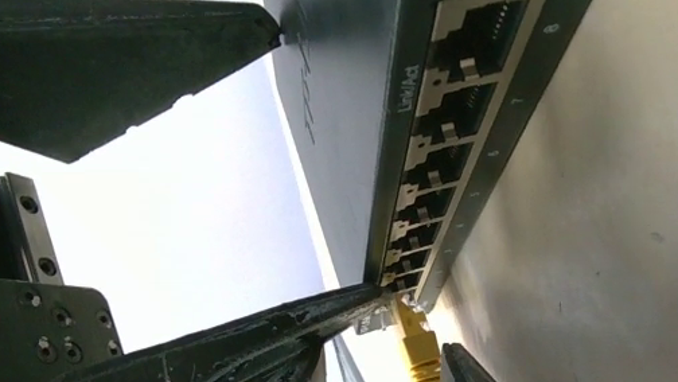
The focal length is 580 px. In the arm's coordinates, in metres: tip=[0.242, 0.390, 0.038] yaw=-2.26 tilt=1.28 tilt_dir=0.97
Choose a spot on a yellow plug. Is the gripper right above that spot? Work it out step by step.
Yellow plug: at (410, 323)
Where the gripper would land: (411, 345)
Gap right in the image ~ -0.005 m
Gap up in the image ~ 0.002 m
Image right, in the arm's axes = (cos(yaw), sin(yaw)) = (cos(-2.26), sin(-2.26)) = (-0.636, -0.772)
Image up, in the arm's axes = (-sin(yaw), cos(yaw)) = (0.772, -0.636)
Move = gap right * image right + gap up * image up = -0.005 * (-0.636, -0.772) + 0.002 * (0.772, -0.636) = (0.005, 0.003) m
New position = tip + move = (0.242, 0.390) + (0.005, 0.003) = (0.247, 0.393) m
Length of the move = sqrt(0.005**2 + 0.003**2) = 0.006 m
Lined up (within 0.02 m)? 0.006 < 0.02, so yes
